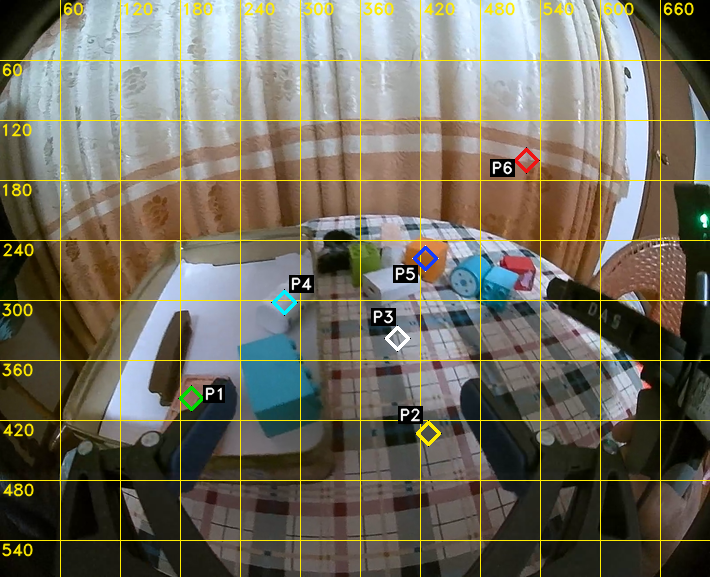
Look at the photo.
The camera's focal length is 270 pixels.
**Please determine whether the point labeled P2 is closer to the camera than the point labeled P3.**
yes

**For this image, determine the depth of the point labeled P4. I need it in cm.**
23cm

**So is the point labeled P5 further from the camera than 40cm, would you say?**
no

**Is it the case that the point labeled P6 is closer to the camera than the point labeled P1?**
no

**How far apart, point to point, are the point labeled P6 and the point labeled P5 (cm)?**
48cm

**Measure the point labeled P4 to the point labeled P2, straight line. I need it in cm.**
15cm

